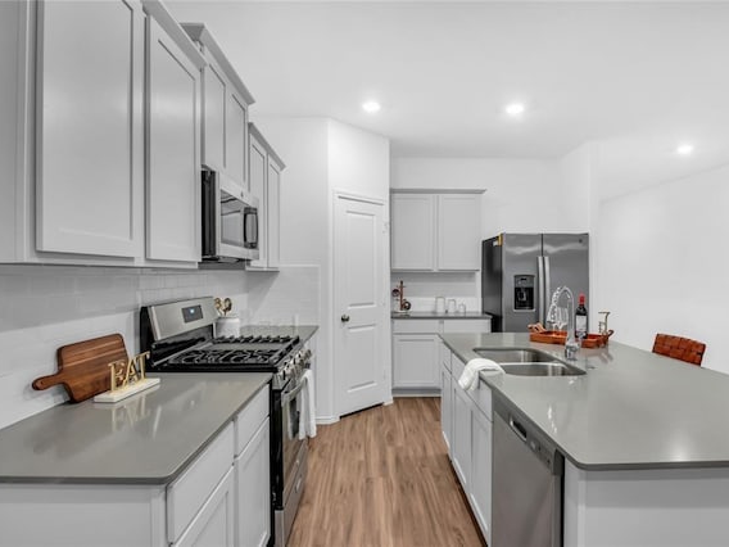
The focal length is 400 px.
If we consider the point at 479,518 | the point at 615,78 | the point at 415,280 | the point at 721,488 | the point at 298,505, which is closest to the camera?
the point at 721,488

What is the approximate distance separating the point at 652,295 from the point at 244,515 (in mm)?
6621

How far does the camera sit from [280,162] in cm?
323

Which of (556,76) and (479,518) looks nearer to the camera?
(479,518)

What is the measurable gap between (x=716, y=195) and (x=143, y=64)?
6.22m

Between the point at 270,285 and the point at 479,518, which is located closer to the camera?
the point at 479,518

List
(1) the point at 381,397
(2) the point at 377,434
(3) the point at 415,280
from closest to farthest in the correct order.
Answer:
(2) the point at 377,434 → (1) the point at 381,397 → (3) the point at 415,280

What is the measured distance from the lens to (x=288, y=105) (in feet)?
11.1

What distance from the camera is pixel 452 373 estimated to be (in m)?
2.51

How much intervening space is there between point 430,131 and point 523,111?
0.89m

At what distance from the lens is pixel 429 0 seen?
6.74 feet

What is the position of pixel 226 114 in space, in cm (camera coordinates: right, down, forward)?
(-71, -82, 209)

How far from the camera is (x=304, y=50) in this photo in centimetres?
255

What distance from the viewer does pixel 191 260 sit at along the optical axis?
1.71 m

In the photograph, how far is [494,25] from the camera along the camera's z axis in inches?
87.5

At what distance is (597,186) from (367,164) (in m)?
2.44

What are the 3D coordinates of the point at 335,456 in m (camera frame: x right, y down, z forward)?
(-0.21, 1.35, 2.95)

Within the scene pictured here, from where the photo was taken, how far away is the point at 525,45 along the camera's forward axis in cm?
240

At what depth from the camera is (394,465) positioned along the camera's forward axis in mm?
2792

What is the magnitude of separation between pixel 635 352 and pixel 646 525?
61.3 inches

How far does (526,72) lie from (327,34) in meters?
1.40

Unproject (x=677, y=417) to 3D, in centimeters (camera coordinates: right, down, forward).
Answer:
(102, 47, 125)

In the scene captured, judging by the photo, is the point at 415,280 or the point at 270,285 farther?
the point at 415,280
